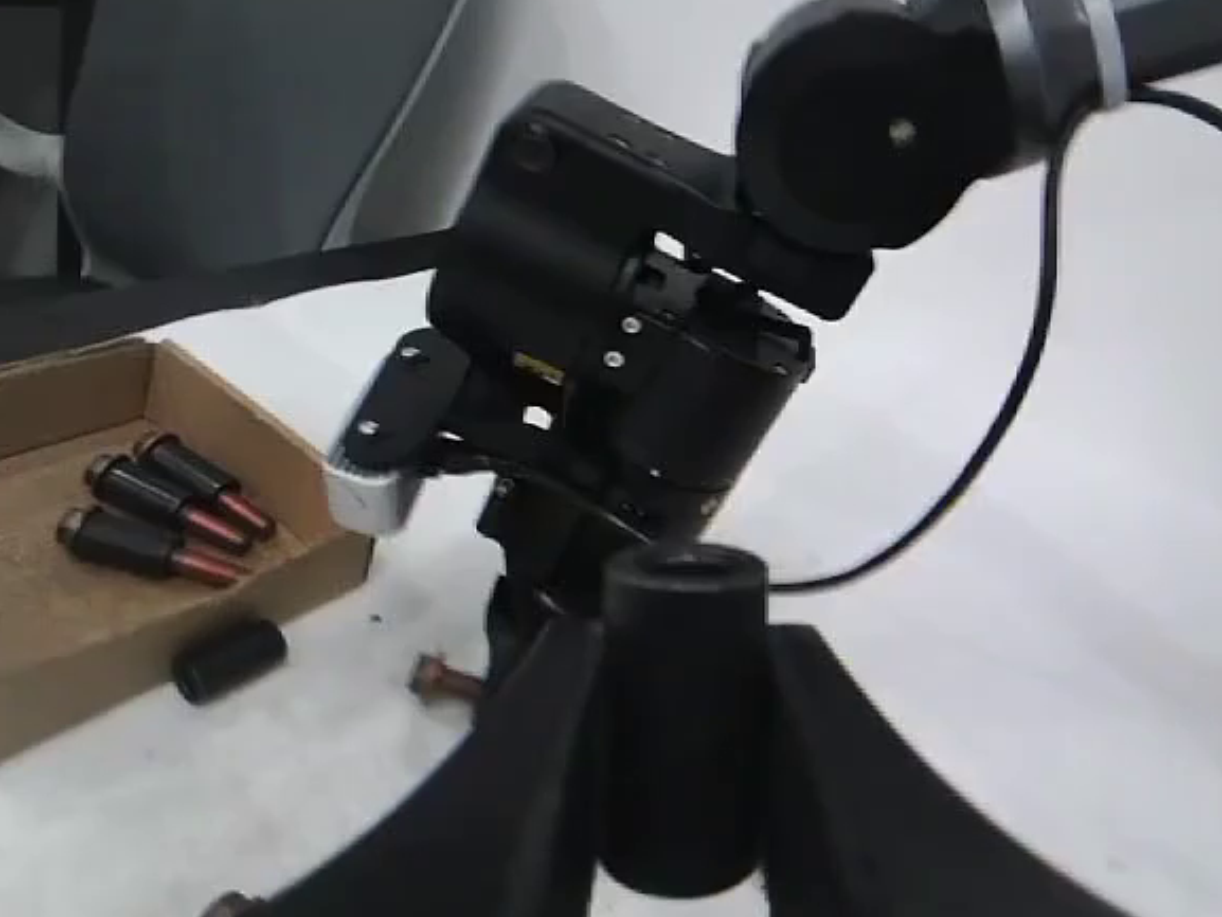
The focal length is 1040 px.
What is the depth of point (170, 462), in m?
0.440
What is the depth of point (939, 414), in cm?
72.5
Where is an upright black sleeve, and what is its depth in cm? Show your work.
Position in the image: (678, 767)
Endpoints: (684, 547), (684, 898)
Apparent size = 898 - 547 = 351 px
Actual size ≈ 3.6 cm
Depth = focal length * actual size / apparent size = 1040 * 3.6 / 351 = 10.7 cm
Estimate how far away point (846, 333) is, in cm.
80.6
